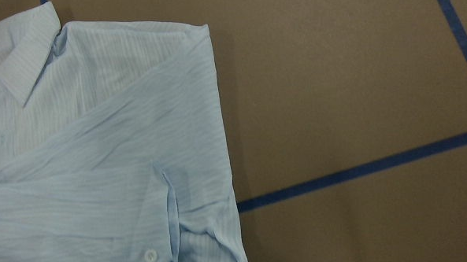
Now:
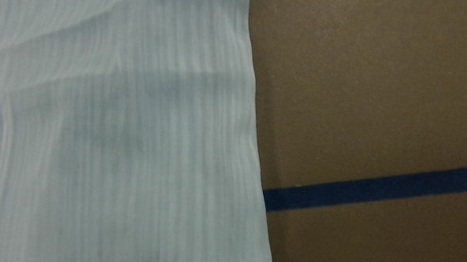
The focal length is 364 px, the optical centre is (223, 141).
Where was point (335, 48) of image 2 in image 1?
[283, 120]
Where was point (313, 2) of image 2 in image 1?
[269, 99]
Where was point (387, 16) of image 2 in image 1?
[304, 101]
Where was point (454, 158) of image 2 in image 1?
[346, 163]
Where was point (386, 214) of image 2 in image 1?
[320, 194]
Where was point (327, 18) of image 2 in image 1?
[277, 106]
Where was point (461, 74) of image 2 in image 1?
[343, 123]
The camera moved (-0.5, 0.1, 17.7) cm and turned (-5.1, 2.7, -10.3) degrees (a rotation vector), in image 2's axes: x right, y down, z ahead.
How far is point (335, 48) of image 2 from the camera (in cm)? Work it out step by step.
Match in image 1: (283, 120)
Lens distortion: small
Corrected for the turn = (283, 120) rotated by (5.1, -2.7, 10.3) degrees = (272, 97)
Shift in x = 272 − 335 = -63 px
Pixels from centre = 272 − 223 = 49 px
Depth = (focal length × move right − pixels from centre × move ahead) / shift = (364 × (-0.5) − 49 × 17.7) / (-63) = (-182 − 867.3) / (-63) = -1049.3 / (-63) = 16.7 cm
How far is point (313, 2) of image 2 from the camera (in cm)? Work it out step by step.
Match in image 1: (269, 99)
Lens distortion: small
Corrected for the turn = (269, 99) rotated by (5.1, -2.7, 10.3) degrees = (262, 74)
Shift in y = 74 − 2 = 72 px
Pixels from centre = 74 − 141 = -67 px
Depth = (focal length × move down − pixels from centre × move ahead) / shift = (364 × 0.1 − (-67) × 17.7) / 72 = (36.4 − (-1185.9)) / 72 = 1222.3 / 72 = 17.0 cm
